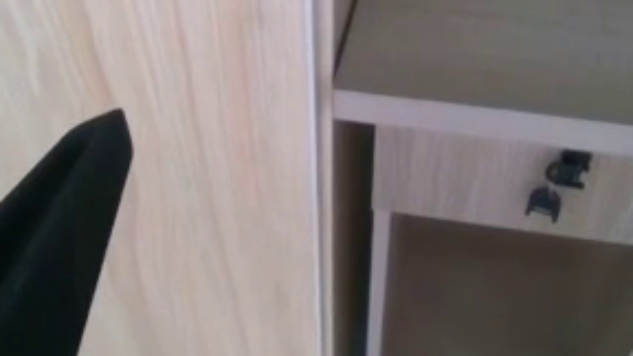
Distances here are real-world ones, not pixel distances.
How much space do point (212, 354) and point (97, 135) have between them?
2.338ft

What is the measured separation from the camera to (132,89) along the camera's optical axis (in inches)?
20.03

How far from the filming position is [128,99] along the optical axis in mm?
517

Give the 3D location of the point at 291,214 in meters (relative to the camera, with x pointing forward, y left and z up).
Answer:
(0.588, 0.020, -0.030)

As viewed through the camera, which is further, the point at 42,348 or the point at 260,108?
the point at 260,108

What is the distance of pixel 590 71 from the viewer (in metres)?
0.490

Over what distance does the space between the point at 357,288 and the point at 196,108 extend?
36.1 centimetres

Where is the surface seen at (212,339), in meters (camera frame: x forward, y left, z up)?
(0.774, 0.110, -0.173)

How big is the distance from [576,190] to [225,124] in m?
0.262

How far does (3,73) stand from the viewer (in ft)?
1.712

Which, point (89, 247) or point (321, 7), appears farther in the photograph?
point (321, 7)

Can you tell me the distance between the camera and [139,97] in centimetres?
51.5

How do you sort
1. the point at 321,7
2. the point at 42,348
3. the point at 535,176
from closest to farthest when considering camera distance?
the point at 42,348 → the point at 321,7 → the point at 535,176

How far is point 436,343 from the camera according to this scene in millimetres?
968

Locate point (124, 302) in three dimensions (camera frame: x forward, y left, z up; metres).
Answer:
(0.745, 0.196, -0.127)

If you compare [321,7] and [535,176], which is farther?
[535,176]

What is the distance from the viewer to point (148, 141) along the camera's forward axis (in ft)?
1.797

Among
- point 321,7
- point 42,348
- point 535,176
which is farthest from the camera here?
point 535,176

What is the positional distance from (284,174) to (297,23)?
144 millimetres

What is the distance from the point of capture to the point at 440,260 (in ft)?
3.416

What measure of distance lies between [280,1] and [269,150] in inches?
5.27

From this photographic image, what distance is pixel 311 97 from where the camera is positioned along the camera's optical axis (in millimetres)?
487

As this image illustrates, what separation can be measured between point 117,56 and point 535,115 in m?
0.282
